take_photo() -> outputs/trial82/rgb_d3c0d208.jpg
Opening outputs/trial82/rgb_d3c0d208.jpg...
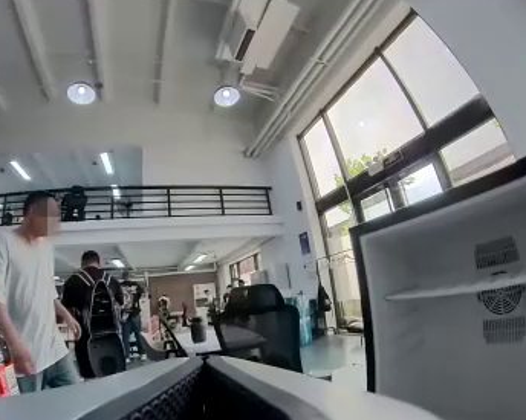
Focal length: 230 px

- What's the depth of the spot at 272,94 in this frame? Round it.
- Depth: 5.1 metres.
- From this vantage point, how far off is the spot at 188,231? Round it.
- Approximately 4.9 metres.
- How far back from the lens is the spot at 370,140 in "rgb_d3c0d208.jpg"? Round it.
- 4.0 metres or so.
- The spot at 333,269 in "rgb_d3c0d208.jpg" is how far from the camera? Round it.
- It's about 4.6 metres away.
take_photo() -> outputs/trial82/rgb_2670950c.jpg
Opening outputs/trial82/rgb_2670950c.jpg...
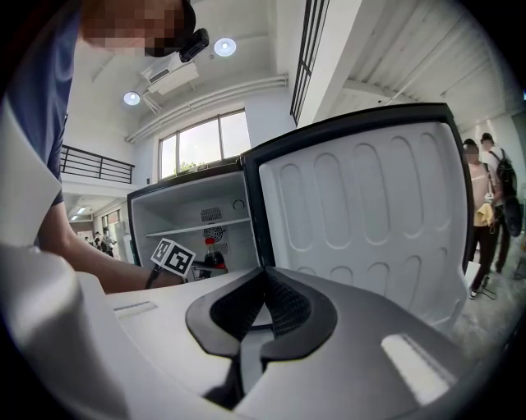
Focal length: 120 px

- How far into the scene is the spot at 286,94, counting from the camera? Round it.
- It's 3.0 metres away.
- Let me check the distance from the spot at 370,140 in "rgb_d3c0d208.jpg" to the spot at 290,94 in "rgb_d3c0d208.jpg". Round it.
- Roughly 1.9 metres.
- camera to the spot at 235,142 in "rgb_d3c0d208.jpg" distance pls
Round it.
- 6.1 metres.
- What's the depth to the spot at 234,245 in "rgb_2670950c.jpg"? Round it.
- Estimated at 0.5 metres.
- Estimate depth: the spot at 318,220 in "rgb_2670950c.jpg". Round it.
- Its depth is about 0.2 metres.
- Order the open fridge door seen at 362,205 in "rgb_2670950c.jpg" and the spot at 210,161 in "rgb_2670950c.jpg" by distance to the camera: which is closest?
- The closer one is the open fridge door seen at 362,205 in "rgb_2670950c.jpg".
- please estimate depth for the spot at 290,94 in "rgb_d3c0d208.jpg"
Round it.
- Somewhere near 4.7 metres.
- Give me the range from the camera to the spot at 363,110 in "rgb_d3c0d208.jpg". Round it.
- I'd say 4.1 metres.
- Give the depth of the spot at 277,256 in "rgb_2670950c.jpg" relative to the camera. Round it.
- Depth: 0.2 metres.
